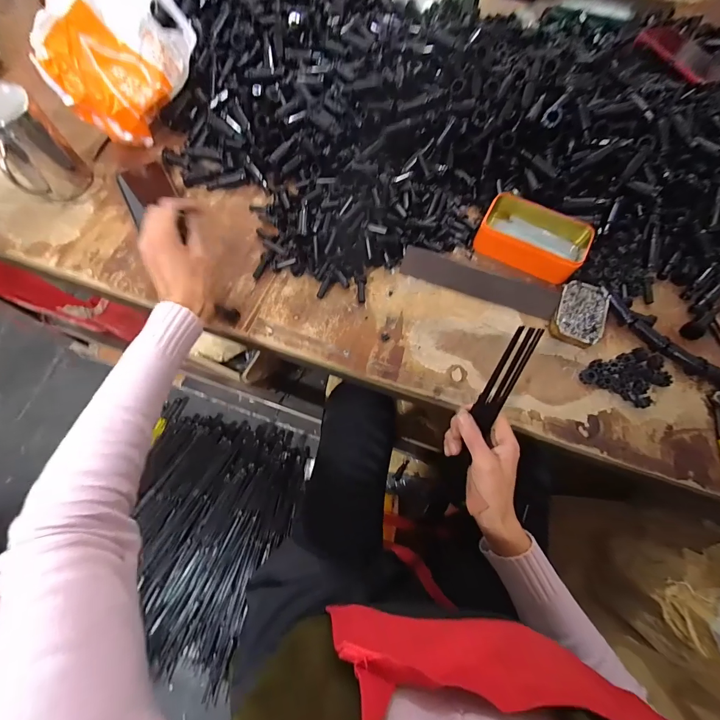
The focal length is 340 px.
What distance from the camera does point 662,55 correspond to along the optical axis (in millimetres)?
569

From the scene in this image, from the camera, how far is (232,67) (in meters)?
0.57

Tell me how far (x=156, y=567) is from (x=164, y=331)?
0.84 metres

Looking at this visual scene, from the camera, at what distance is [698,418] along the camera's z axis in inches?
16.76

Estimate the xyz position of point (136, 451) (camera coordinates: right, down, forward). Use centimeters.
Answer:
(-21.5, 8.8, 33.2)

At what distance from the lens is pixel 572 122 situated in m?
0.50

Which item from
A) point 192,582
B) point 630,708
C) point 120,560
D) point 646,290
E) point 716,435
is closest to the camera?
point 630,708

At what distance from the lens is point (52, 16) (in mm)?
421

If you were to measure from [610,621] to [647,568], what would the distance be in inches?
4.24

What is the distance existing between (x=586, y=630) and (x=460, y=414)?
0.26 metres

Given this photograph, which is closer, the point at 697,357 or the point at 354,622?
the point at 354,622

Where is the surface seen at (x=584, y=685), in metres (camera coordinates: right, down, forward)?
(0.157, 0.228, 0.241)

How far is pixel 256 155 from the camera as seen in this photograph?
0.54 meters

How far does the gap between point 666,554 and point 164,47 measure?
992 mm

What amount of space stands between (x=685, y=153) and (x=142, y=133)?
80.8 centimetres

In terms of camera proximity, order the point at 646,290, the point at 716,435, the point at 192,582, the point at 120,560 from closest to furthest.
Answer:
the point at 120,560 < the point at 716,435 < the point at 646,290 < the point at 192,582

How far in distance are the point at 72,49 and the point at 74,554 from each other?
58.7 cm

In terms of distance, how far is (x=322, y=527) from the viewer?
0.48 metres

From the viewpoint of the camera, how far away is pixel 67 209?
1.698ft

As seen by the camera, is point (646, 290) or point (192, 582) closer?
point (646, 290)

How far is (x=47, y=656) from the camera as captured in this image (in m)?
0.20

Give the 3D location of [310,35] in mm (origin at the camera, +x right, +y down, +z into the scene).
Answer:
(-82, -543, 575)
